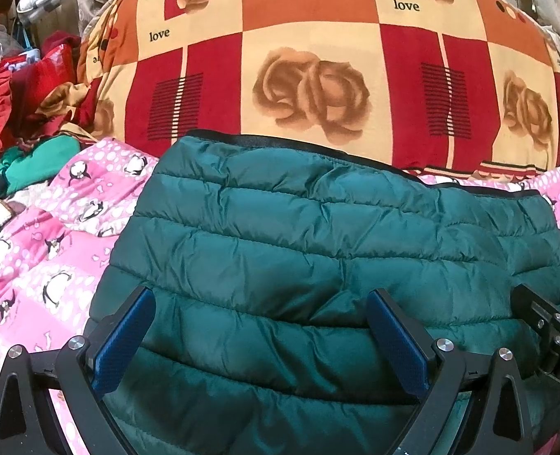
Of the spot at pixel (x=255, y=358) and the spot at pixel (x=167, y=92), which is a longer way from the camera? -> spot at pixel (x=167, y=92)
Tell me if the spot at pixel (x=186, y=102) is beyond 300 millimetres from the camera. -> Yep.
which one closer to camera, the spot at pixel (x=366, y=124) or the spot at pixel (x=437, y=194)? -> spot at pixel (x=437, y=194)
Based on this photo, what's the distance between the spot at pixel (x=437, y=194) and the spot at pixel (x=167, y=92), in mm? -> 507
